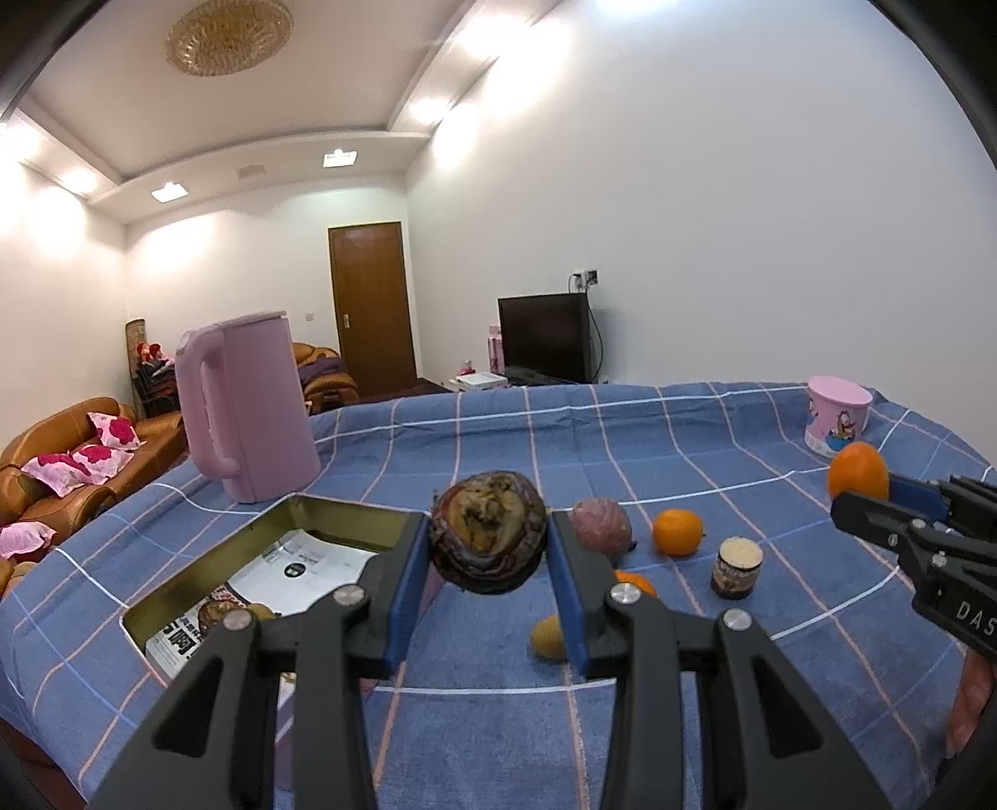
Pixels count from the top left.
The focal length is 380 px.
Which side of the image would the tall pink kettle move toward on its way to the similar dark fruit at x=490, y=521, the left or the right?
Answer:
right
Is the similar dark fruit at x=490, y=521 too wide to be grasped by fingers that can open only to 20mm? Write 1 for yes and 0 for no.
Answer:
1
The similar dark fruit at x=490, y=521 doesn't move, so does the tall pink kettle have to travel farther from the camera or closer to the camera to get to it?
Answer:
closer
